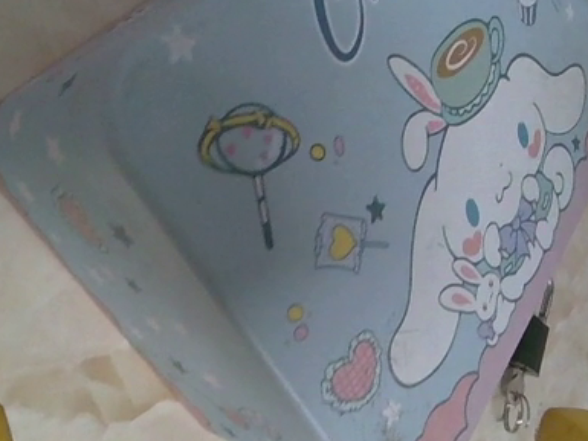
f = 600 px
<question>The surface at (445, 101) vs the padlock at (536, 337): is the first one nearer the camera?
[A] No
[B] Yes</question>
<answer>[B] Yes</answer>
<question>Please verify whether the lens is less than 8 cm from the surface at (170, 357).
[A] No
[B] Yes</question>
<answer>[A] No</answer>
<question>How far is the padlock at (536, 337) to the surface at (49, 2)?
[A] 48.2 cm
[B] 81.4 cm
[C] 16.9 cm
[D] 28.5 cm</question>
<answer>[D] 28.5 cm</answer>
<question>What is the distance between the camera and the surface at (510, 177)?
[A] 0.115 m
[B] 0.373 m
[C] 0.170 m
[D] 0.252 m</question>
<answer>[C] 0.170 m</answer>
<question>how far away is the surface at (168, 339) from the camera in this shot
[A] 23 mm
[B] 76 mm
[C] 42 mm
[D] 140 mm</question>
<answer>[D] 140 mm</answer>
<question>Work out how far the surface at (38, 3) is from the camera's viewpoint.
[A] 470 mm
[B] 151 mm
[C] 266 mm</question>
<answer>[B] 151 mm</answer>
